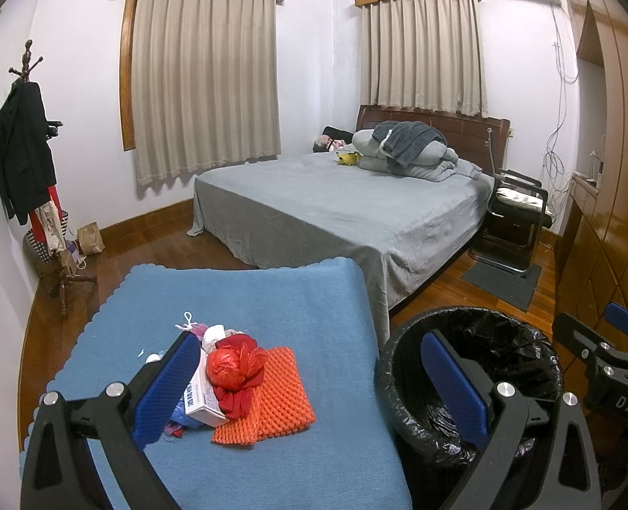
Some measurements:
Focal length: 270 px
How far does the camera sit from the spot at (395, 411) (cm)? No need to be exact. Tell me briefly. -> Seen from the camera, the spot at (395, 411) lies at a depth of 30 centimetres.
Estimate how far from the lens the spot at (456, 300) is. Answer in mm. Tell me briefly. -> Measured from the camera, the spot at (456, 300) is 1291 millimetres away.
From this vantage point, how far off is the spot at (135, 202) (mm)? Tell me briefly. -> From the lens, the spot at (135, 202) is about 2065 millimetres away.
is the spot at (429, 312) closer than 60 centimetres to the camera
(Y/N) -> Y
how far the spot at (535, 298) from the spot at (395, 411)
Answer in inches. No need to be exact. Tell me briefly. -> A string stretched from the spot at (535, 298) to the spot at (395, 411) would measure 63 inches.
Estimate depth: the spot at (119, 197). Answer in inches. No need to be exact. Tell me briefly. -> The range from the camera to the spot at (119, 197) is 76 inches.
